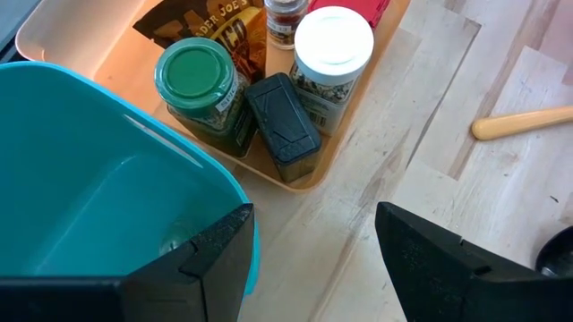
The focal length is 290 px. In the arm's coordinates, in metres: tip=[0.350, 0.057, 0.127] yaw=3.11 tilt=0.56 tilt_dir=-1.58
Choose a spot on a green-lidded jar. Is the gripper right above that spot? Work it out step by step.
Green-lidded jar: pixel (201, 85)
Spot straight below the gripper: (304, 221)
Offset right in the image ≈ -0.058 m
Offset up in the image ≈ 0.070 m
Image right, in the arm's axes = (cos(yaw), sin(yaw)) = (cos(3.11), sin(3.11)) = (-1.000, 0.032)
Image up, in the arm's axes = (-sin(yaw), cos(yaw)) = (-0.032, -1.000)
Move = offset right × image right + offset up × image up = -0.058 × (-1.000, 0.032) + 0.070 × (-0.032, -1.000) = (0.056, -0.072) m
New position = tip + move = (0.350, 0.057) + (0.056, -0.072) = (0.406, -0.015) m
Length of the move = √(0.056² + (-0.072)²) = 0.091 m
Lined up (within 0.02 m)? 0.091 ≥ 0.02, so no
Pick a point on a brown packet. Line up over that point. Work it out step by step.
Brown packet: pixel (224, 21)
Spot straight below the gripper: (304, 221)
Offset right in the image ≈ -0.053 m
Offset up in the image ≈ 0.126 m
Image right, in the arm's axes = (cos(yaw), sin(yaw)) = (cos(3.11), sin(3.11)) = (-1.000, 0.032)
Image up, in the arm's axes = (-sin(yaw), cos(yaw)) = (-0.032, -1.000)
Move = offset right × image right + offset up × image up = -0.053 × (-1.000, 0.032) + 0.126 × (-0.032, -1.000) = (0.049, -0.128) m
New position = tip + move = (0.350, 0.057) + (0.049, -0.128) = (0.399, -0.071) m
Length of the move = √(0.049² + (-0.128)²) = 0.137 m
Already lined up (within 0.02 m)? 0.137 ≥ 0.02, so no
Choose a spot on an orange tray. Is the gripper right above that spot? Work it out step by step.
Orange tray: pixel (124, 74)
Spot straight below the gripper: (304, 221)
Offset right in the image ≈ -0.173 m
Offset up in the image ≈ 0.140 m
Image right, in the arm's axes = (cos(yaw), sin(yaw)) = (cos(3.11), sin(3.11)) = (-1.000, 0.032)
Image up, in the arm's axes = (-sin(yaw), cos(yaw)) = (-0.032, -1.000)
Move = offset right × image right + offset up × image up = -0.173 × (-1.000, 0.032) + 0.140 × (-0.032, -1.000) = (0.169, -0.146) m
New position = tip + move = (0.350, 0.057) + (0.169, -0.146) = (0.519, -0.089) m
Length of the move = √(0.169² + (-0.146)²) = 0.223 m
Lined up (within 0.02 m)? 0.223 ≥ 0.02, so no
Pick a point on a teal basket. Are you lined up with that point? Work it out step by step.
Teal basket: pixel (106, 175)
Spot straight below the gripper: (304, 221)
Offset right in the image ≈ -0.176 m
Offset up in the image ≈ 0.039 m
Image right, in the arm's axes = (cos(yaw), sin(yaw)) = (cos(3.11), sin(3.11)) = (-1.000, 0.032)
Image up, in the arm's axes = (-sin(yaw), cos(yaw)) = (-0.032, -1.000)
Move = offset right × image right + offset up × image up = -0.176 × (-1.000, 0.032) + 0.039 × (-0.032, -1.000) = (0.175, -0.045) m
New position = tip + move = (0.350, 0.057) + (0.175, -0.045) = (0.525, 0.012) m
Length of the move = √(0.175² + (-0.045)²) = 0.181 m
Lined up (within 0.02 m)? 0.181 ≥ 0.02, so no
